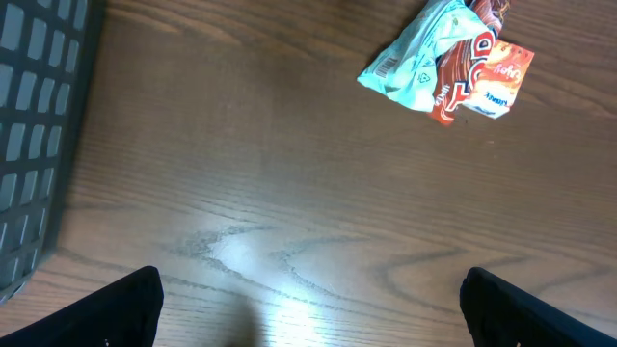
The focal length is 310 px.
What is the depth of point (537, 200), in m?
0.36
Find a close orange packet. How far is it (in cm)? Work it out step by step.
Position in the image: (492, 97)
Edges: (483, 113), (518, 46)
Apparent size = √((518 − 483)² + (113 − 46)²) = 76 px
Physical size ≈ 7.2 cm
Distance from the camera = focal length × physical size / apparent size = 310 × 7.2 / 76 = 29.4 cm
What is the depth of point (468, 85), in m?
0.30
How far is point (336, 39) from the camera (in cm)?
32.5
